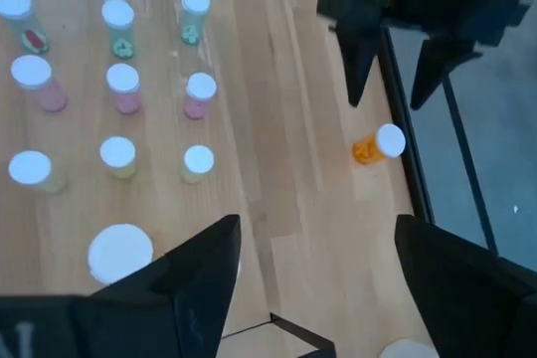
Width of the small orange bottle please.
Roughly 3.6 centimeters
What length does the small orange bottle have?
Roughly 7.5 centimeters
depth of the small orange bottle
Roughly 42.9 centimeters
